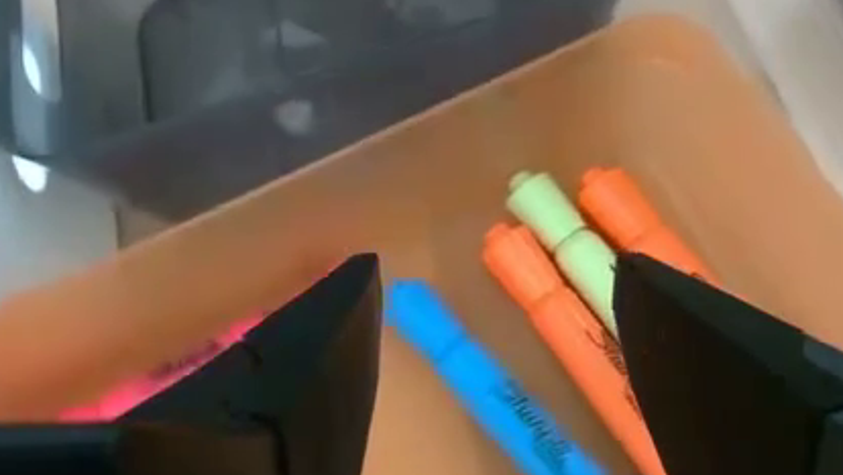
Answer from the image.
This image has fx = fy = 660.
> Pushing the blue marker at (563, 471) from its right side in the image, would it travel toward the edge or the middle of the photo?
the middle
> Picture a shutter sliding up over the image from the bottom. Which gets covered first: the green marker at (540, 204) or the blue marker at (563, 471)?
the blue marker
